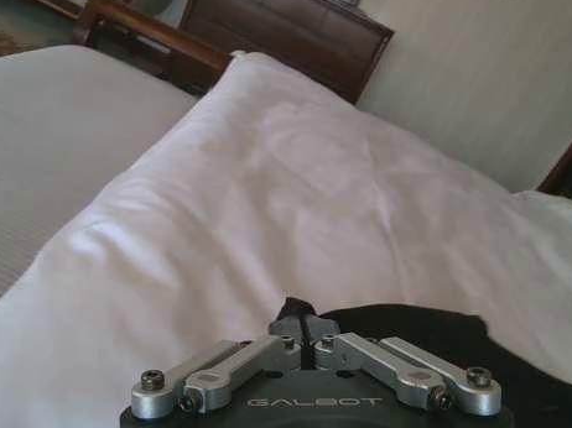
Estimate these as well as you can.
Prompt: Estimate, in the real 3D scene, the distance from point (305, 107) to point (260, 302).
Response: 77.6 cm

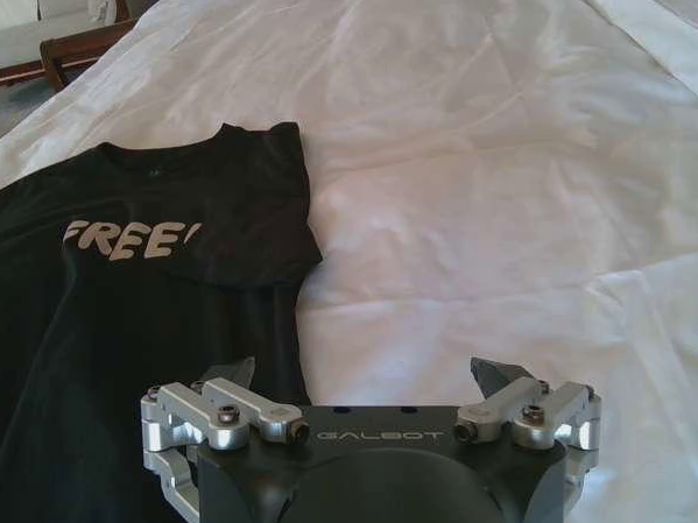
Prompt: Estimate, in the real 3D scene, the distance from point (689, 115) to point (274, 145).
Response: 43.9 cm

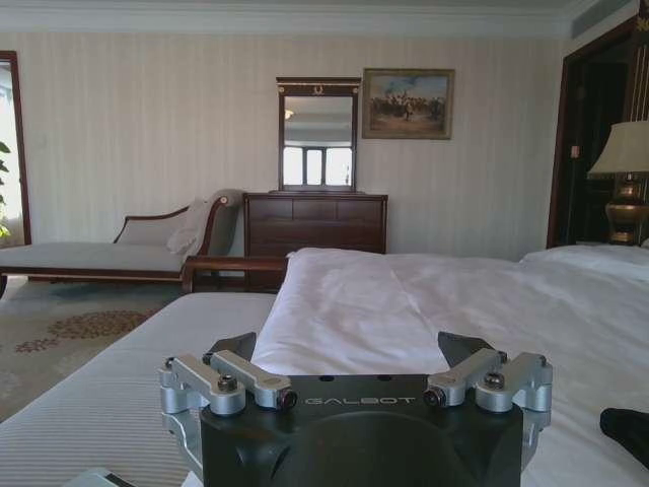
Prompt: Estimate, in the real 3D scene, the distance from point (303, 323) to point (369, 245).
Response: 252.0 cm

